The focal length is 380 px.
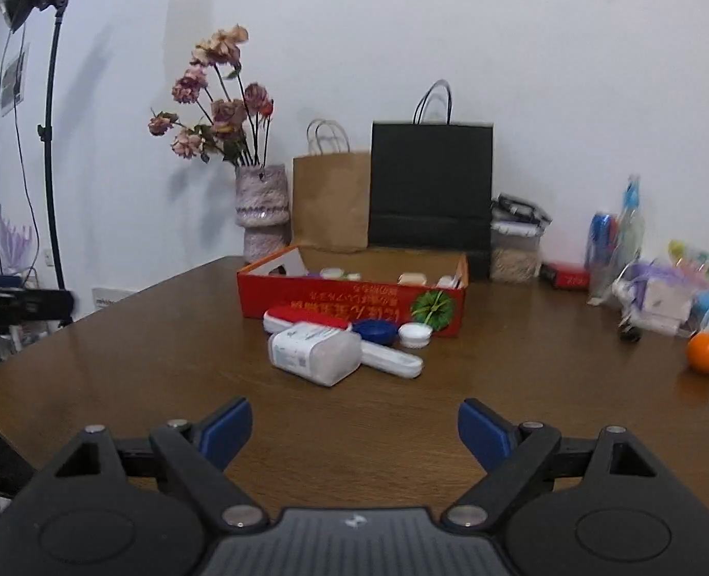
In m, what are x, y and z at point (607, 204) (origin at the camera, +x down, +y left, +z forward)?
(-0.203, -0.584, 0.733)

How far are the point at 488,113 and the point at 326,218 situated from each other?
0.45m

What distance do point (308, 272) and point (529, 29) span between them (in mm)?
766

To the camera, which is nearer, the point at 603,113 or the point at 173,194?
the point at 603,113

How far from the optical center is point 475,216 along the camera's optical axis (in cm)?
73.2

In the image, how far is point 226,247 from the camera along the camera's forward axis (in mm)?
1072

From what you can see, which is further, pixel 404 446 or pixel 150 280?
pixel 150 280

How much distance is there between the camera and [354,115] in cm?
86.0

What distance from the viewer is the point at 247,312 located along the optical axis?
22.41 inches

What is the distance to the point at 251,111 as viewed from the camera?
0.74 m

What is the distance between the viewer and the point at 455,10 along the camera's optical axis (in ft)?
2.33

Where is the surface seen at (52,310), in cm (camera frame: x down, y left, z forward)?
(1.0, 18.2, 17.7)

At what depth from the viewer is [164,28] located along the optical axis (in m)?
0.93

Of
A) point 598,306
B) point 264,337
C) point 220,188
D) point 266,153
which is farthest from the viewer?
point 220,188

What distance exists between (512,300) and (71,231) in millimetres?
1650

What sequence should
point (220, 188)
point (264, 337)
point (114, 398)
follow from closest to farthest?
point (114, 398) < point (264, 337) < point (220, 188)

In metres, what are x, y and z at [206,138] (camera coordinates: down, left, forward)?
(-0.368, 0.357, 0.833)

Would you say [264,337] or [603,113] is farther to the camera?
[603,113]

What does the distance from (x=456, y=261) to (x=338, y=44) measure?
616 millimetres

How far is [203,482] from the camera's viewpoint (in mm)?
62

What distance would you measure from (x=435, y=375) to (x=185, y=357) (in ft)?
1.00

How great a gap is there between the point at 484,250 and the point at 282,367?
0.51m

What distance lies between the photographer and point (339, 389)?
14.99 inches
